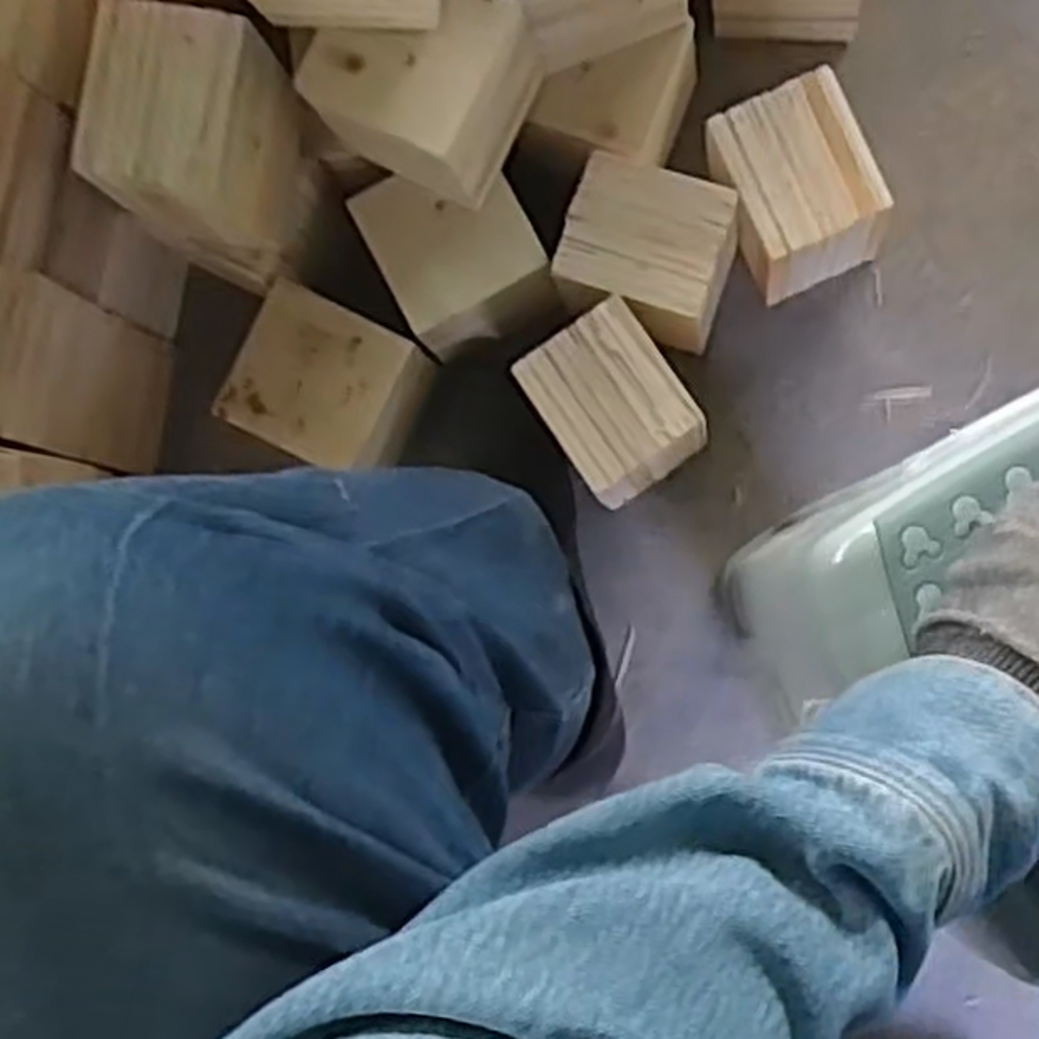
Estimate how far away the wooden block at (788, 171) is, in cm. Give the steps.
Edges: (754, 96), (839, 276)
Physical span ≈ 12.8 cm
Span in the image = √((839 − 754)² + (276 − 96)²) = 199 px
Focal length ≈ 1130 px
Depth = focal length × physical span ÷ span in the image = 1130 × 12.8 ÷ 199 = 72.7 cm
